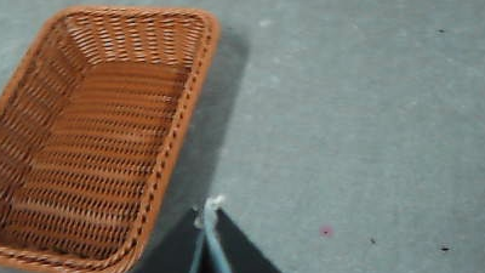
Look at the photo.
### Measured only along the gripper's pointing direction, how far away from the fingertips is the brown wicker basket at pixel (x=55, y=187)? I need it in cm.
About 32.5 cm

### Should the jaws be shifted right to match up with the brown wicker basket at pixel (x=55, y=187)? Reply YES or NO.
NO

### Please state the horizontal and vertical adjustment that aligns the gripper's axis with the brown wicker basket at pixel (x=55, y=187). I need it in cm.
14.2 cm left / 17.1 cm down

